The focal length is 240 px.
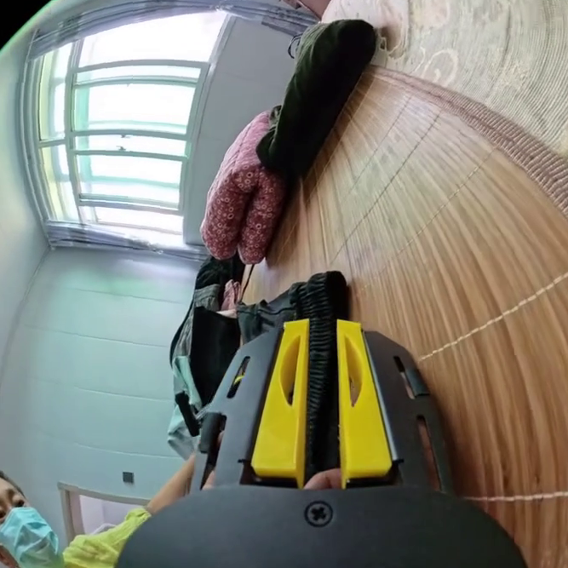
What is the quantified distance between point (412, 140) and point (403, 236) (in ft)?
0.340

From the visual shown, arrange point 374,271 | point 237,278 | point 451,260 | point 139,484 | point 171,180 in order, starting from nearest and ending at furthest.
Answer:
point 451,260 < point 374,271 < point 237,278 < point 139,484 < point 171,180

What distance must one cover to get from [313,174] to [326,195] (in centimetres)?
13.9

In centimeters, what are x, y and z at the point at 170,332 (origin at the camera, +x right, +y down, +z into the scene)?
(-165.5, 63.4, 323.3)

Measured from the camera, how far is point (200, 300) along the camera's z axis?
4.791 ft

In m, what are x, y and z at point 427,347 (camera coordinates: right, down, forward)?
(0.092, 0.039, 0.131)

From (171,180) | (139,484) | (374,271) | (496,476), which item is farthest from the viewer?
(171,180)

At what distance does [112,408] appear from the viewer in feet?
7.796

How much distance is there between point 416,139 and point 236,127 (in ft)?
9.053

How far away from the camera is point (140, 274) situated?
3.581 metres

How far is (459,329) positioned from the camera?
11.0 centimetres

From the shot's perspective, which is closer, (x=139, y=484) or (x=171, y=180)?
(x=139, y=484)

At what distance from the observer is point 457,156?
132 mm

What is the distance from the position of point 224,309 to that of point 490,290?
1.305 metres

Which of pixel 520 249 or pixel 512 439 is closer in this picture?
pixel 512 439

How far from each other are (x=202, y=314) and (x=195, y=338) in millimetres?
143

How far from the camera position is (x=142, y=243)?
3510 millimetres

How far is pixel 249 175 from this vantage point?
58.2cm

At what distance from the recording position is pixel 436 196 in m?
0.150

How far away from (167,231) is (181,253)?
1.423 ft

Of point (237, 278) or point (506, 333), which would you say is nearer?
point (506, 333)

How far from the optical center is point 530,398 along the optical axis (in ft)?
0.189

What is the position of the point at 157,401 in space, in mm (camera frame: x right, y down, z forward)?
(-1713, 1420, 2643)
